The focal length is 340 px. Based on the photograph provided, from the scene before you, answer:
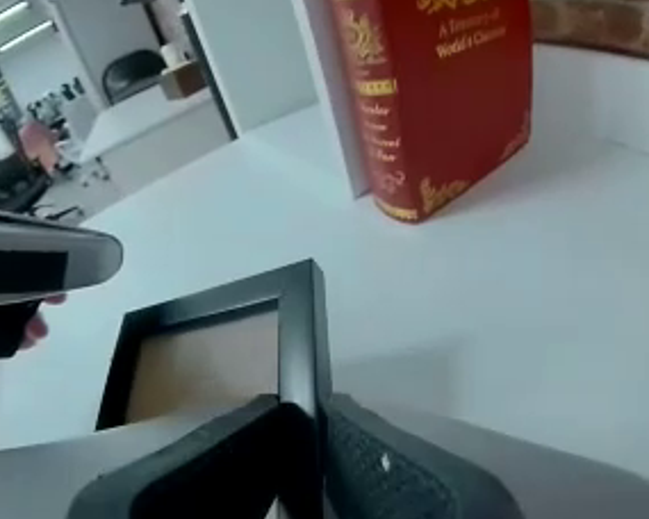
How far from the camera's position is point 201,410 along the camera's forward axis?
0.13 meters

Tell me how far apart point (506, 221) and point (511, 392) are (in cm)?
12.3

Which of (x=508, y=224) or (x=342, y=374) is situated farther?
(x=508, y=224)

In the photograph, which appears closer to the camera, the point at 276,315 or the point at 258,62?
the point at 276,315

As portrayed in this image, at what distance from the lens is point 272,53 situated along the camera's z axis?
1.445ft

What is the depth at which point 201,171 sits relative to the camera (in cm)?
44.3

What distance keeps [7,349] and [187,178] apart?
13.24 inches

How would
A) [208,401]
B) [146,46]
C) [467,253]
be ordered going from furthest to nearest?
1. [146,46]
2. [467,253]
3. [208,401]

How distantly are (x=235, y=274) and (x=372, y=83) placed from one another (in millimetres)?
171

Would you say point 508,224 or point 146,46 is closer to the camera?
point 508,224

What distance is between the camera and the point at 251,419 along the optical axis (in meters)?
0.10

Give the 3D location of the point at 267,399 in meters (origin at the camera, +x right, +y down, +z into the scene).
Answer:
(-0.018, 0.046, 0.107)

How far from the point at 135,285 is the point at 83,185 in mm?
3090

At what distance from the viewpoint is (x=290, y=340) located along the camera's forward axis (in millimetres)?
128

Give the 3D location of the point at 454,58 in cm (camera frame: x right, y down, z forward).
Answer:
(8.9, -13.3, 20.1)

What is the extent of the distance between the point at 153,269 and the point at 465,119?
0.30 m

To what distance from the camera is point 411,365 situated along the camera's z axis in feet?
0.56

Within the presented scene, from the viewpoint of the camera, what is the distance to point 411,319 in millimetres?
192

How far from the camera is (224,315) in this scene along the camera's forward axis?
0.467ft

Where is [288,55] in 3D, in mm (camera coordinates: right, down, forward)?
(-51, -302, 455)

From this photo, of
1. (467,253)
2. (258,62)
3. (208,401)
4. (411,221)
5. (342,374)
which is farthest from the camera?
(258,62)

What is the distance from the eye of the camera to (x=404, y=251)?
233 millimetres

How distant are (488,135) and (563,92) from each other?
12.8 centimetres
